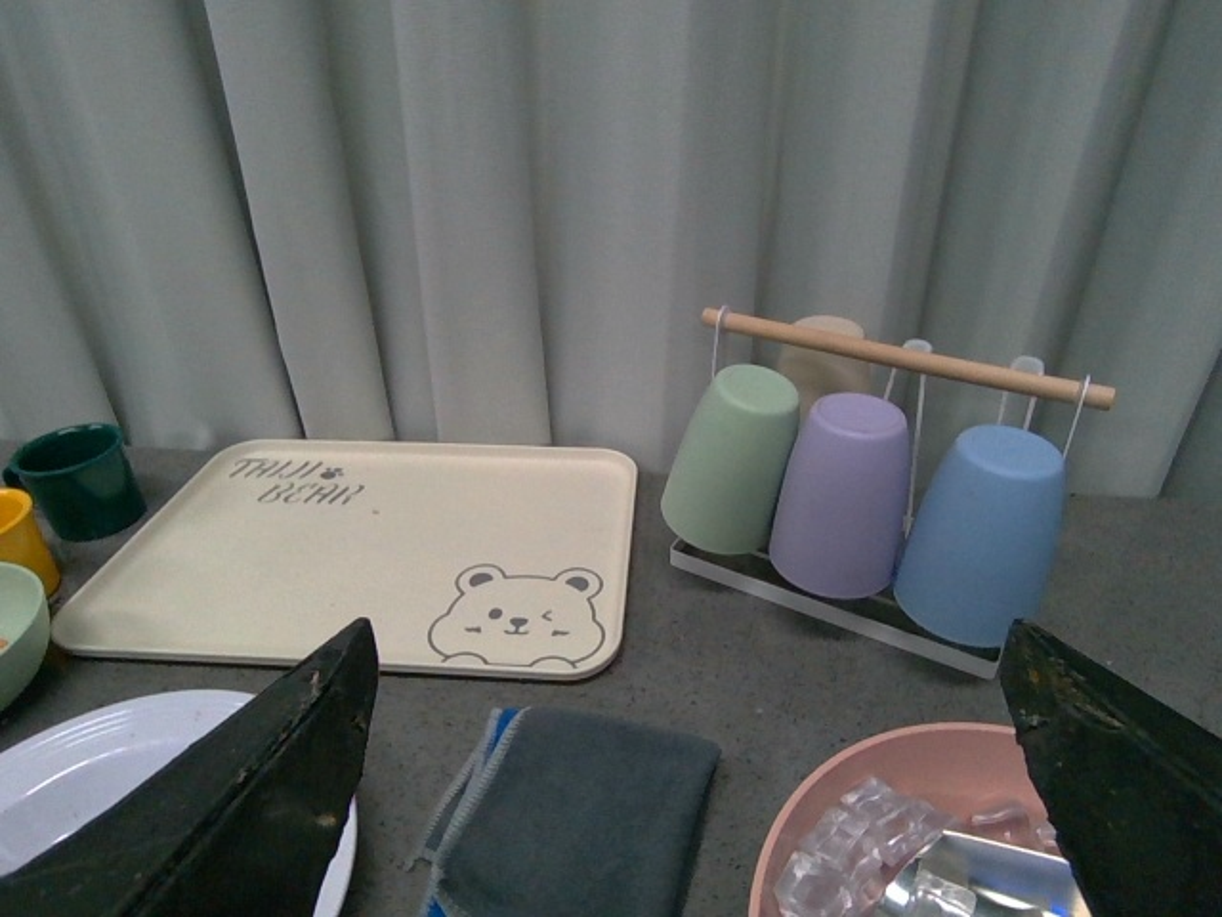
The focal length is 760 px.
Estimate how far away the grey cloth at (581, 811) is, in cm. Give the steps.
Physical size ≈ 13.3 cm
Edge pixels: (440, 811), (701, 811)
Size in pixels = 701 - 440 = 261 px
Distance from the camera = focal length · physical size / size in pixels = 760 · 13.3 / 261 = 38.7 cm
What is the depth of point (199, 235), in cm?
60.7
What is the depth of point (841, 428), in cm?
41.7
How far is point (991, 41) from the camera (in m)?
0.526
